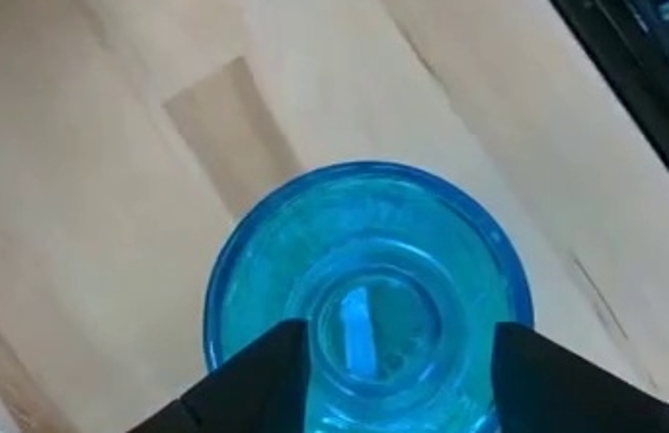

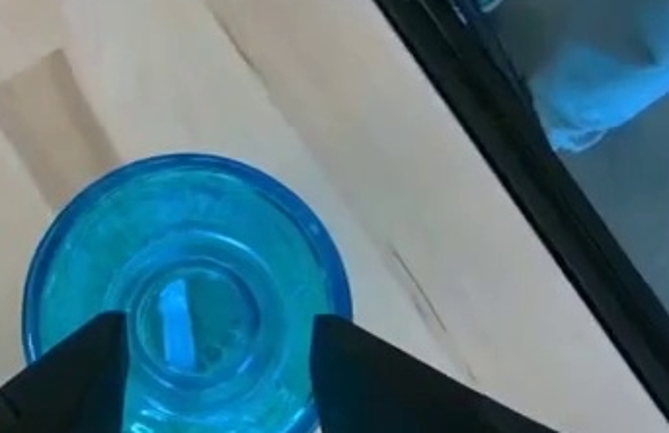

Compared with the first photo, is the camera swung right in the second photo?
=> Yes.
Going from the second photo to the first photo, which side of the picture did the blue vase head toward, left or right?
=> Right.
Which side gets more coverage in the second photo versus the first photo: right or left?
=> Right.
